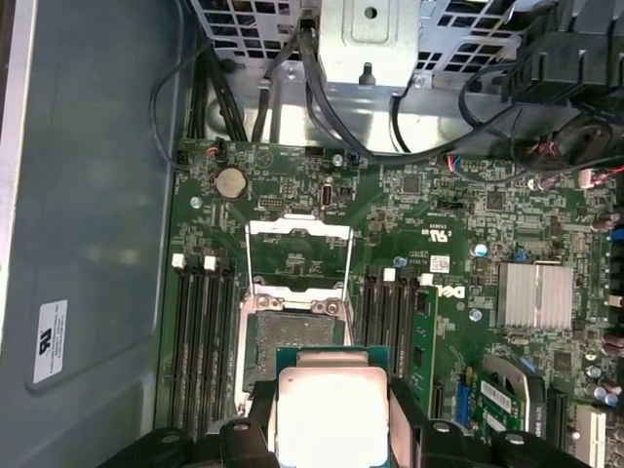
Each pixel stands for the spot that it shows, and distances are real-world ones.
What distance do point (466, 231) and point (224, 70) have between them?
20.9 cm

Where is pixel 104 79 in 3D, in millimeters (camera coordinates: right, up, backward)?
(-94, 73, -176)

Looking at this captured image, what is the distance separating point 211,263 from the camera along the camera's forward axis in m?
0.246

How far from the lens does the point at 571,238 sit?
0.263 m

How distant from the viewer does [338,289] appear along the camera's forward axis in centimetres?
25.8

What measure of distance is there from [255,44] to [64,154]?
0.517 ft

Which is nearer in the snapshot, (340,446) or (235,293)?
(340,446)

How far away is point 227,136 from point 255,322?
135 mm

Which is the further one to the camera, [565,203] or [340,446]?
[565,203]

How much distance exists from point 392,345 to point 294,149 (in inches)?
5.81

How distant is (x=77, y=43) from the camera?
15.1 centimetres

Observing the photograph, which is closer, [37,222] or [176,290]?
[37,222]

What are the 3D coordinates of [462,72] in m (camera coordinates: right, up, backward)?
(0.109, 0.118, -0.274)

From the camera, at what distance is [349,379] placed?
0.148 m

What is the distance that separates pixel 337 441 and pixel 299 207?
15.5 centimetres

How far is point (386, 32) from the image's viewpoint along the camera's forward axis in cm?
18.6

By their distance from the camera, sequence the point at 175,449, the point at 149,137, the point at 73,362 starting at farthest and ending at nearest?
the point at 149,137
the point at 73,362
the point at 175,449

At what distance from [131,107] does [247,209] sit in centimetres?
9.4

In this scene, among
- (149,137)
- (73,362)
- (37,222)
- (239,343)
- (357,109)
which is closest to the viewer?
(37,222)

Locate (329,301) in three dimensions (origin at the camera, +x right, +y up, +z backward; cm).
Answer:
(1.3, -4.2, -25.6)

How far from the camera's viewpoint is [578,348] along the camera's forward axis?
10.20 inches

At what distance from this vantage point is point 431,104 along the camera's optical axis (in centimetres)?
28.2

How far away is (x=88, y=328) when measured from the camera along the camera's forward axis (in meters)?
0.177
